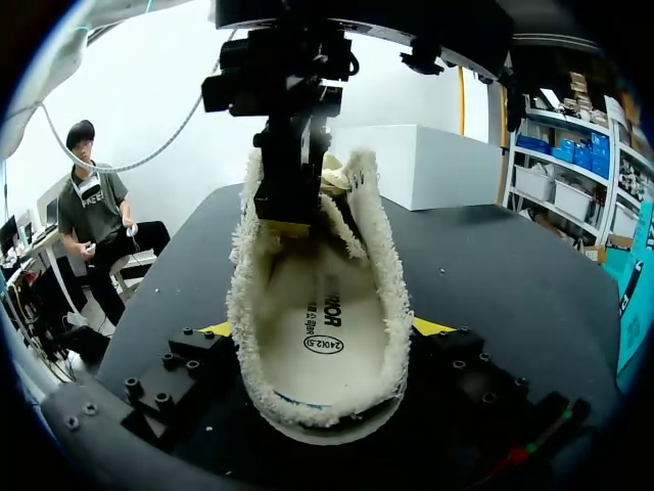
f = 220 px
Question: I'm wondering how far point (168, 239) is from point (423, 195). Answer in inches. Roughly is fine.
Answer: 52 in

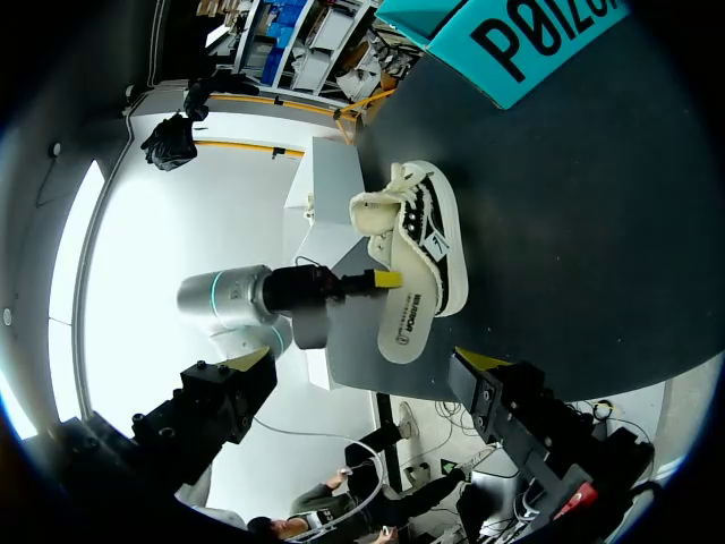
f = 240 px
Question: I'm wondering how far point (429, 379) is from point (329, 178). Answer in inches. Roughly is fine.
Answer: 19 in

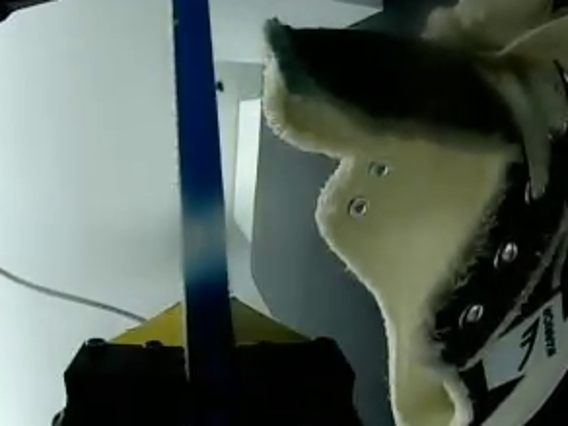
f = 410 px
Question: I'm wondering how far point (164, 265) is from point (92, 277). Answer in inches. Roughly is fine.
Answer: 12 in

